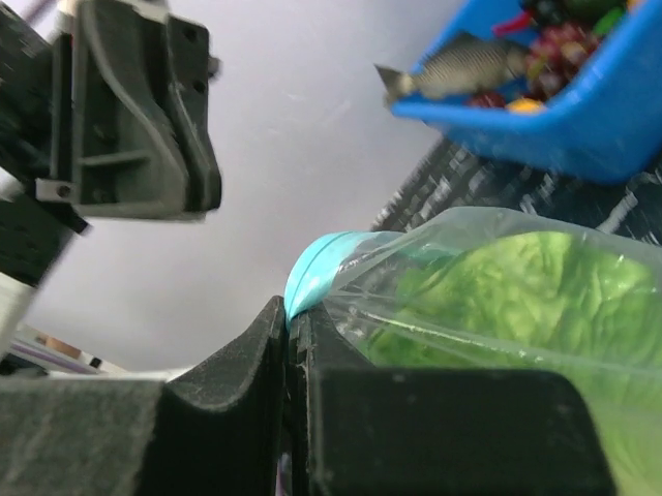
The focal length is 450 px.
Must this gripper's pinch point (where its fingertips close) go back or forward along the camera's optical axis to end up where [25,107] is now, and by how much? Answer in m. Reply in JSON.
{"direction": "forward", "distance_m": 0.102}

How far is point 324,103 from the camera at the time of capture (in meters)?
0.67

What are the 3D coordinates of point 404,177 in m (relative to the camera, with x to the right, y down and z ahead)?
(0.116, -0.112, 0.714)

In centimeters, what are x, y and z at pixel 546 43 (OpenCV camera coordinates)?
(25.0, -23.7, 52.6)

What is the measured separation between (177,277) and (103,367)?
20.0cm

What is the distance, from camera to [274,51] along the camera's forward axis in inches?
24.81

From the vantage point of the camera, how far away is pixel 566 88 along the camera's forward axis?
0.50 metres

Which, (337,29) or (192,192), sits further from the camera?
(337,29)

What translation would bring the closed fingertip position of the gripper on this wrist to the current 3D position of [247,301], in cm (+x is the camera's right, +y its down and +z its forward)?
(-13.3, 7.5, 63.2)

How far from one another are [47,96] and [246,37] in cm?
41.8

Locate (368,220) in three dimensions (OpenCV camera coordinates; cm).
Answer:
(6.0, -4.4, 73.0)

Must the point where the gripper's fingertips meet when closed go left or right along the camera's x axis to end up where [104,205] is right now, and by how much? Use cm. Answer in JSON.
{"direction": "left", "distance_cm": 8.3}

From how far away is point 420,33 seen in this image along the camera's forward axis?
67.2cm

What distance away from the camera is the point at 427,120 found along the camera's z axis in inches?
19.15

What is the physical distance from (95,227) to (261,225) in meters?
0.25

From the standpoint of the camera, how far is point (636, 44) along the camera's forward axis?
12.46 inches

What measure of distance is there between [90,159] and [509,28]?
1.792 feet

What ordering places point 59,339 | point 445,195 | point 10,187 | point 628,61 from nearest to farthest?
1. point 10,187
2. point 628,61
3. point 445,195
4. point 59,339

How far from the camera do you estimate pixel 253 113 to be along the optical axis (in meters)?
0.65

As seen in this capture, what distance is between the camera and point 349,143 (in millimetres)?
703

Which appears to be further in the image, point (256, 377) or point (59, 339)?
point (59, 339)

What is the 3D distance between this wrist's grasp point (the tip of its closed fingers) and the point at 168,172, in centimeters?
6.5

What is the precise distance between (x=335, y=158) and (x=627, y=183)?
409 millimetres

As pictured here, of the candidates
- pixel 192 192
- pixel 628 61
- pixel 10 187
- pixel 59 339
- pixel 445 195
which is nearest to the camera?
pixel 192 192

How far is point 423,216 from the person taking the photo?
2.009ft

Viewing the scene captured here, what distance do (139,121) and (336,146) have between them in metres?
0.54
